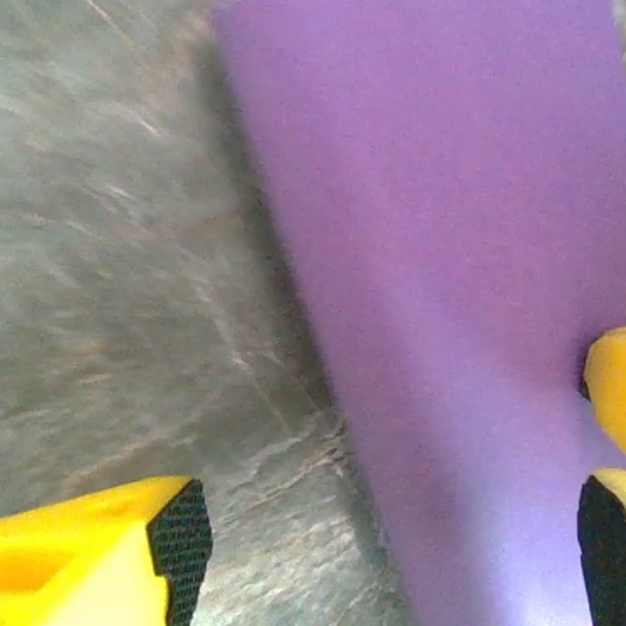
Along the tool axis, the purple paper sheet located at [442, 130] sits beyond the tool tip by 5.5 cm.
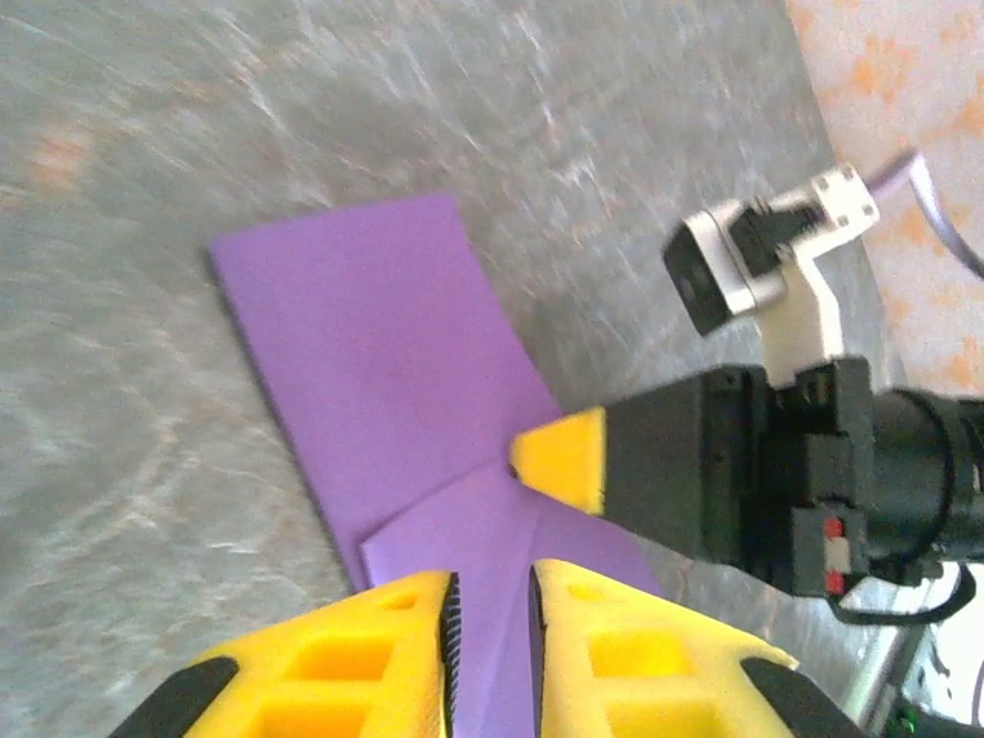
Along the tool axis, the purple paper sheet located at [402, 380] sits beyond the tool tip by 11.3 cm.
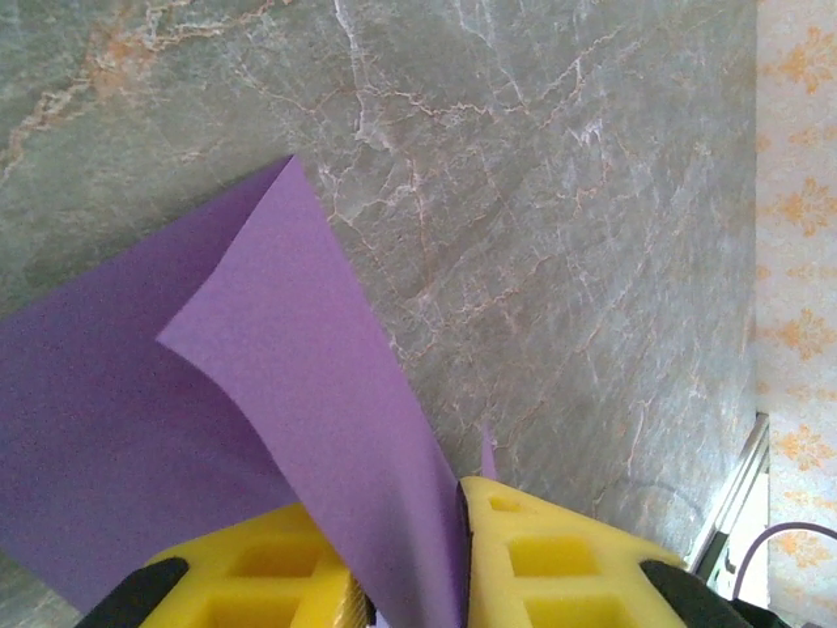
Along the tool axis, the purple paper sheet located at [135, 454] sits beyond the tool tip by 1.2 cm.
